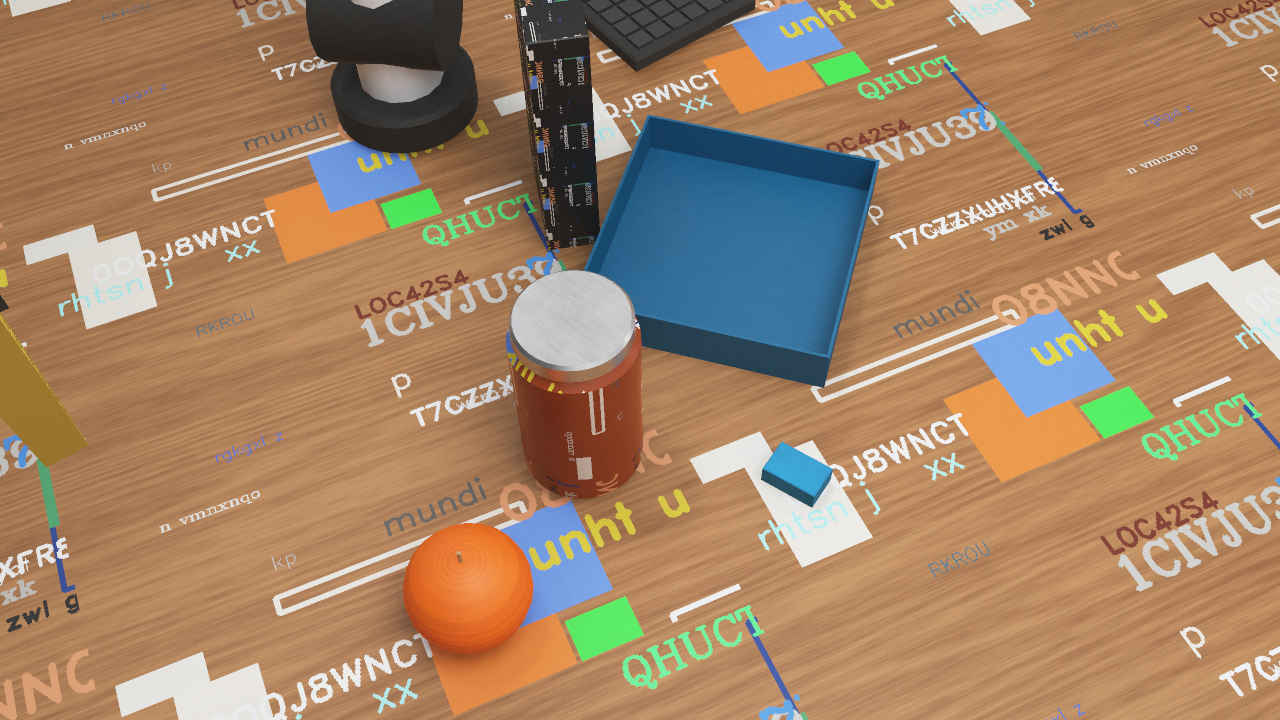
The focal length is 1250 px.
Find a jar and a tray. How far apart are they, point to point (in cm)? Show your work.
Jar: at (577, 382), depth: about 70.6 cm
Tray: at (736, 246), depth: about 93.1 cm
Gap in the image plane: about 14.5 cm
Depth gap = 93.1 - 70.6 = 22.5 cm
Straight-line distance = sqrt(gap in the image plane^2 + depth gap^2) = sqrt(14.5^2 + 22.5^2) = 26.8 cm
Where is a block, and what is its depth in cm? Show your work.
Pixel: (796, 474)
Edges: (769, 459), (823, 489)
Apparent size = sqrt((823 - 769)^2 + (489 - 459)^2) = 62 px
Actual size: about 4.0 cm
Depth = focal length * actual size / apparent size = 1250 * 4.0 / 62 = 80.6 cm
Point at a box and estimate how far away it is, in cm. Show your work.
Pixel: (560, 117)
Edges: (528, 125), (593, 118)
Apparent size = sqrt((593 - 528)^2 + (125 - 118)^2) = 65 px
Actual size: about 4.4 cm
Depth = focal length * actual size / apparent size = 1250 * 4.4 / 65 = 84.6 cm
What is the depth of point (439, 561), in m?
0.711
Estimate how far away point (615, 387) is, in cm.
71.6
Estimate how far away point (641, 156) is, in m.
0.968
